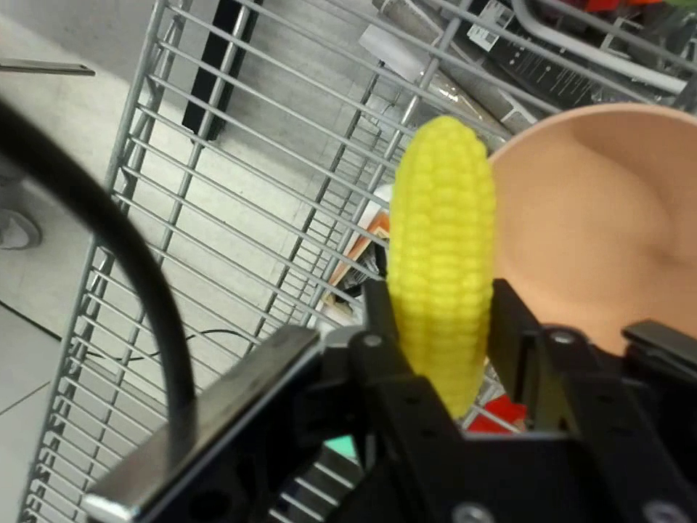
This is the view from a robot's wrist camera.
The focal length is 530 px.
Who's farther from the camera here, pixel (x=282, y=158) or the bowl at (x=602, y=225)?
pixel (x=282, y=158)
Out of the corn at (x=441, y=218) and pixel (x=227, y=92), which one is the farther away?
pixel (x=227, y=92)
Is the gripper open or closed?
Closed around an object
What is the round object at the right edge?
It is a peach-coloured bowl.
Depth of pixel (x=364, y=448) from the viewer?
0.114 m
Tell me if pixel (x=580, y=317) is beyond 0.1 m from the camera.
yes
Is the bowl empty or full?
The part of the bowl in view looks empty.
